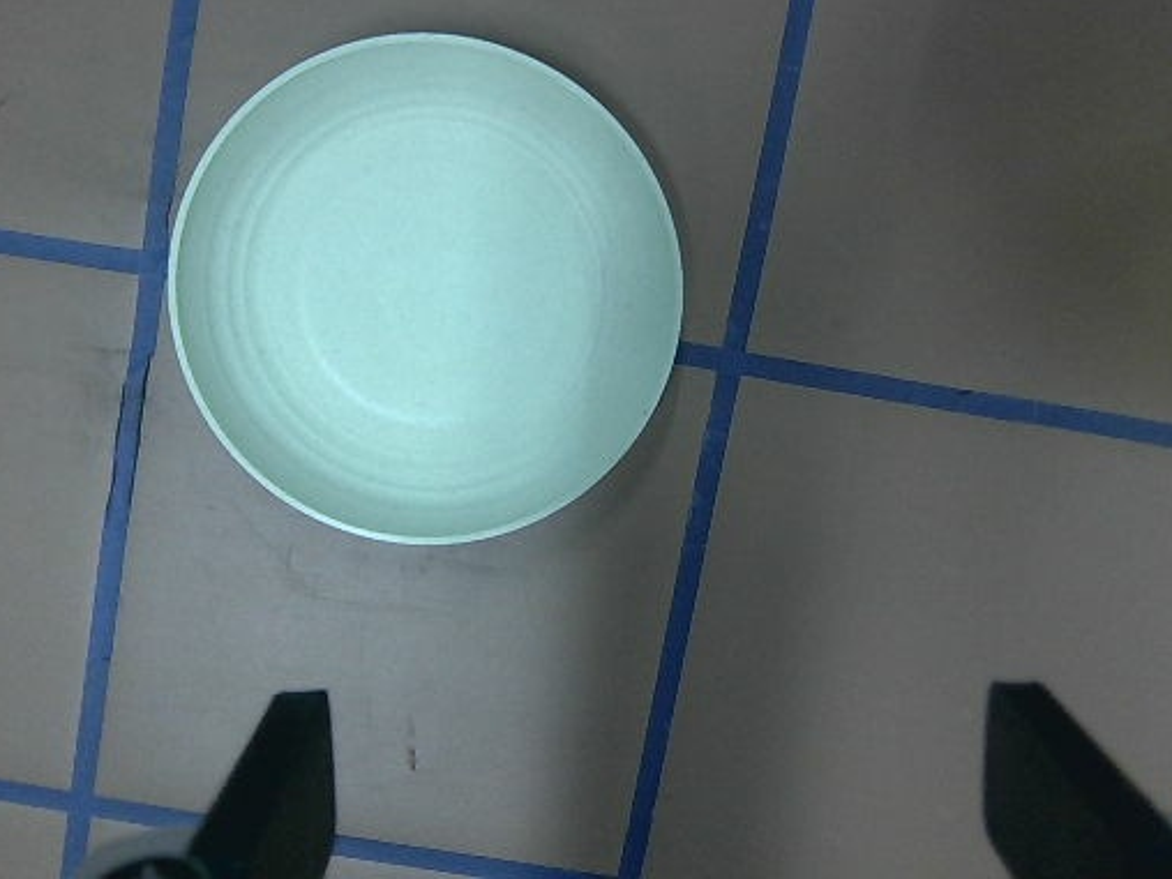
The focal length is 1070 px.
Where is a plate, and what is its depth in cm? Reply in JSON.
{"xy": [427, 261], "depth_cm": 43.9}
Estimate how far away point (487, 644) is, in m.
0.462
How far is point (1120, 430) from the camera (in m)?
0.455
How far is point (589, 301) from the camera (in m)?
0.441
